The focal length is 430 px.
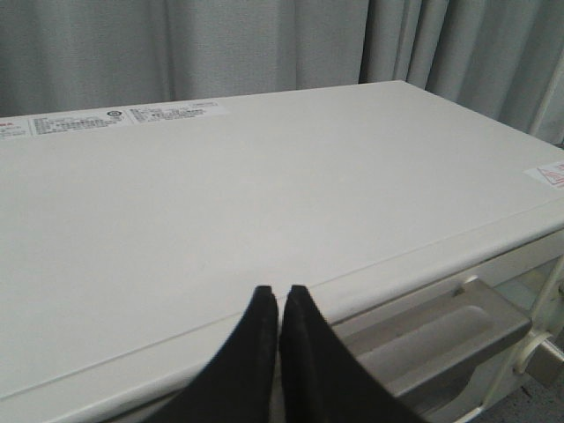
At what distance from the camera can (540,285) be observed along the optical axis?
0.26 metres

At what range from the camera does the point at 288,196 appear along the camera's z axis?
21.5 cm

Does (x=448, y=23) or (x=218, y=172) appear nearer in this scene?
(x=218, y=172)

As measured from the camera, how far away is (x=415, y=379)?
0.15 m

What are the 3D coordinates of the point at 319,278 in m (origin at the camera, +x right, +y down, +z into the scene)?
(0.014, 0.033, 0.164)

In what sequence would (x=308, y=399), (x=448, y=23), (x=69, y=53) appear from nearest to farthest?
(x=308, y=399) < (x=69, y=53) < (x=448, y=23)

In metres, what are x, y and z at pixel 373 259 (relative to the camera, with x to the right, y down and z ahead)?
(0.037, 0.028, 0.177)

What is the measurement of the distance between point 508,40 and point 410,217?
55.7 centimetres

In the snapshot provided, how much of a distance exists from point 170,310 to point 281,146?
146mm

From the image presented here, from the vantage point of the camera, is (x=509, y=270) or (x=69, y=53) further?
(x=69, y=53)

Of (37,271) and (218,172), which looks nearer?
(37,271)

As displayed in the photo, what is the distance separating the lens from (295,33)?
467 millimetres

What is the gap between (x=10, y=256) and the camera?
0.16 m

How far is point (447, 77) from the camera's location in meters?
0.61

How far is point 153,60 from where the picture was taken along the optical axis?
16.30 inches

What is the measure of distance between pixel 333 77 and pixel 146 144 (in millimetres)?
320

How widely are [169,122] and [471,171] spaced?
0.19 metres

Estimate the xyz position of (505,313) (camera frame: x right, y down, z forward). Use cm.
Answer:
(8.9, 4.9, 17.5)

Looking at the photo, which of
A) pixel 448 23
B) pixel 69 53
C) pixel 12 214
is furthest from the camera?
pixel 448 23

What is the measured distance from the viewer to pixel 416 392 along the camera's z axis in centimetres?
14.5

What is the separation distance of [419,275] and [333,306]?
43mm

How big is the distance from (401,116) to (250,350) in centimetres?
29.1

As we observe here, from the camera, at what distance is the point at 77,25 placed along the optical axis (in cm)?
34.6
